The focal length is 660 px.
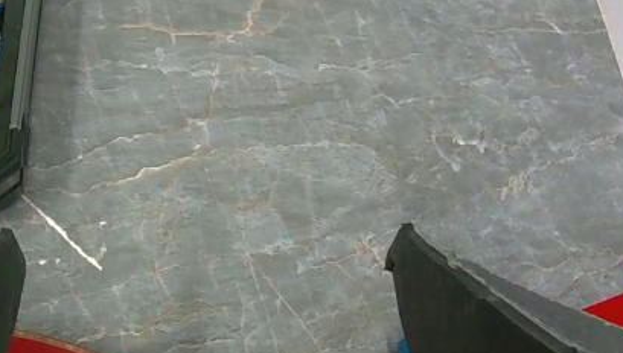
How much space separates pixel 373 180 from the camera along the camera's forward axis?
1.270ft

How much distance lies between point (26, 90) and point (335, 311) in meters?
0.188

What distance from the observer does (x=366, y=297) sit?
35.1cm

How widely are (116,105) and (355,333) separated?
0.575 feet

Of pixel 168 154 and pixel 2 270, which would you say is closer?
pixel 2 270

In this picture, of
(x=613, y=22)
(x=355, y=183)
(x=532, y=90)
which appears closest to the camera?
(x=355, y=183)

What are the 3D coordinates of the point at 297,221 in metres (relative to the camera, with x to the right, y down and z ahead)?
(-0.009, 0.024, 0.357)

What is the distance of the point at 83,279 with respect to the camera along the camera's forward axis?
30.2 cm

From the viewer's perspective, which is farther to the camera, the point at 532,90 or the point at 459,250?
the point at 532,90

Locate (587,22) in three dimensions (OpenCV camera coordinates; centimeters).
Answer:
(20.1, -11.4, 51.9)

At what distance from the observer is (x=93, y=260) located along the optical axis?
1.011ft

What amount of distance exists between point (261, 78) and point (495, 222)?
16.1 cm

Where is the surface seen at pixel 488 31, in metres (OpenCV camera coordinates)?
(0.120, -0.101, 0.478)

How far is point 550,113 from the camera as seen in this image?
1.511 feet

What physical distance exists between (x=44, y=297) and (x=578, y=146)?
13.55 inches

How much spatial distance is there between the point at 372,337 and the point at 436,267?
0.224m

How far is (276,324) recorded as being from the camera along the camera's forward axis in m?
0.327

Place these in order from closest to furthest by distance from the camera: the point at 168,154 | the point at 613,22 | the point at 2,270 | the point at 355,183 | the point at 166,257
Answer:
the point at 2,270 < the point at 166,257 < the point at 168,154 < the point at 355,183 < the point at 613,22

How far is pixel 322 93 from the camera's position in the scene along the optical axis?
403 mm

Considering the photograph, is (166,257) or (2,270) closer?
(2,270)

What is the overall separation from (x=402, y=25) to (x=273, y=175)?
0.514 ft

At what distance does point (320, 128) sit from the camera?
15.40 inches

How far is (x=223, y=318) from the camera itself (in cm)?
31.8
